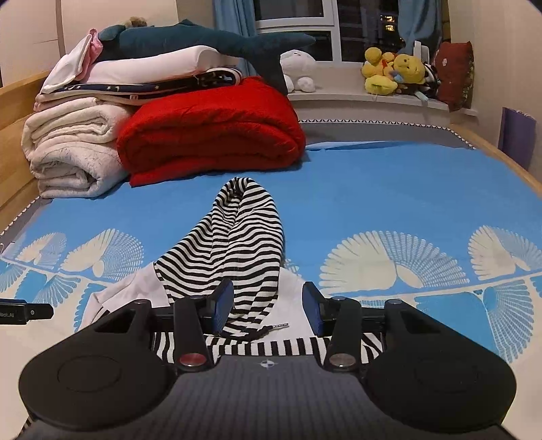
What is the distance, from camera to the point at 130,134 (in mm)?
615

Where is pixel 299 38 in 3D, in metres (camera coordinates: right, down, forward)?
(0.082, -0.523, 0.590)

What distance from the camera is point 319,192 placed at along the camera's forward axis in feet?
1.94

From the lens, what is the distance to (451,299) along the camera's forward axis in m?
0.30

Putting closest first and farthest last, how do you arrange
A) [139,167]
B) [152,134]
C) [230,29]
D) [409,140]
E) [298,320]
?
1. [298,320]
2. [152,134]
3. [139,167]
4. [409,140]
5. [230,29]

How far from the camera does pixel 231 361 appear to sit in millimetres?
56

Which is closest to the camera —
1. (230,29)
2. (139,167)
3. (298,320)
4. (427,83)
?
(298,320)

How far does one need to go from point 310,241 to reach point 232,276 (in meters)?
0.16

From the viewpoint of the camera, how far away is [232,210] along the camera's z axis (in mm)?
519

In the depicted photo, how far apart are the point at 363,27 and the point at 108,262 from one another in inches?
80.97

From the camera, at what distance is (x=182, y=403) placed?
4.0cm

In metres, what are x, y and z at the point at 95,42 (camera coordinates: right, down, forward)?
(-0.649, -0.670, 0.592)

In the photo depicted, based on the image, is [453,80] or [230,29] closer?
[453,80]

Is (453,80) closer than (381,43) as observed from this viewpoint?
Yes

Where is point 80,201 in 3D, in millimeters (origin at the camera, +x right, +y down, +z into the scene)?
(-669, -69, 708)

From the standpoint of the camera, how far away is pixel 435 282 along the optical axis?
0.34 meters

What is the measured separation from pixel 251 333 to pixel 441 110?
1.28 meters

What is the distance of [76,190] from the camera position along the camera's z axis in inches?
28.50

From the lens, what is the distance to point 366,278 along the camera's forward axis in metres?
0.37

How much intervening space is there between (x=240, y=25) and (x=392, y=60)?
37.71 inches

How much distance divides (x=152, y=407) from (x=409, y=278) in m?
0.41

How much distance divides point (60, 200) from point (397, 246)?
1111 millimetres

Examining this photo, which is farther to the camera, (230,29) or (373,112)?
(230,29)
